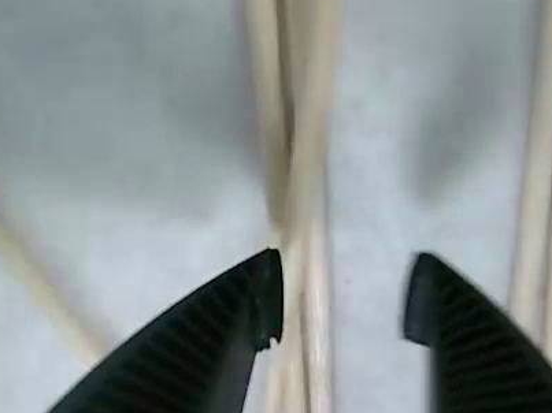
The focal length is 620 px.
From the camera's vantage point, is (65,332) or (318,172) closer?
(318,172)

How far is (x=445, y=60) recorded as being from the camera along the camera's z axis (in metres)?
0.121

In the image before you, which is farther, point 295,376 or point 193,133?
point 295,376

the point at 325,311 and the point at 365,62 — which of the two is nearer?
the point at 365,62

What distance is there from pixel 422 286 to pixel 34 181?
0.280ft

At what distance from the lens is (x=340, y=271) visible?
143 mm

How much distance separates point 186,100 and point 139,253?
3.9 cm

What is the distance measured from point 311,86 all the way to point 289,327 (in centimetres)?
6.0

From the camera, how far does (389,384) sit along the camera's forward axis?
0.157m

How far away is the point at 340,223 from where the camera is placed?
13.8 centimetres

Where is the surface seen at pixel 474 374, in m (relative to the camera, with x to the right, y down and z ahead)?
(0.030, 0.026, 0.093)

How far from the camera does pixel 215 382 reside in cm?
9.7

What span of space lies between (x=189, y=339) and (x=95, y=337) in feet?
0.194

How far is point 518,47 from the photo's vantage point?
11.9 cm

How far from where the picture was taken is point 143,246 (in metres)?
0.143

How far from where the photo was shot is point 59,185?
0.138 m

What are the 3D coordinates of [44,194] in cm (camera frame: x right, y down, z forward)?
(-5.0, -0.3, 13.9)

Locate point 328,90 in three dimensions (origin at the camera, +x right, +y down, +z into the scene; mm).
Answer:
(11, -24, 125)

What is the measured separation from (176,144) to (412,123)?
0.050 metres

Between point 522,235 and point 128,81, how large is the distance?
0.300ft

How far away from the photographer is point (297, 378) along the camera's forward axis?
0.158 m
